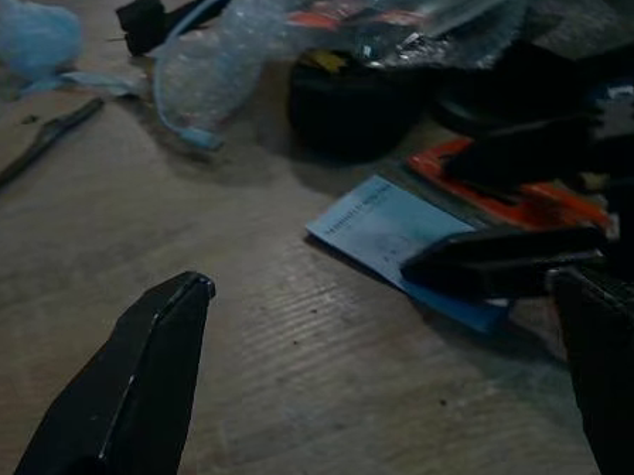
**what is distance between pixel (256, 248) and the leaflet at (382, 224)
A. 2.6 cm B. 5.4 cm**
B

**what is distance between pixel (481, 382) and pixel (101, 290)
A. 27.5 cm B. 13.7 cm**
B

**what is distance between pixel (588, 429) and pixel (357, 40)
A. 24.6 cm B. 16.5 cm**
A

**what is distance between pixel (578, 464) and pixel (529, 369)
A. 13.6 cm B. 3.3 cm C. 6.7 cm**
B

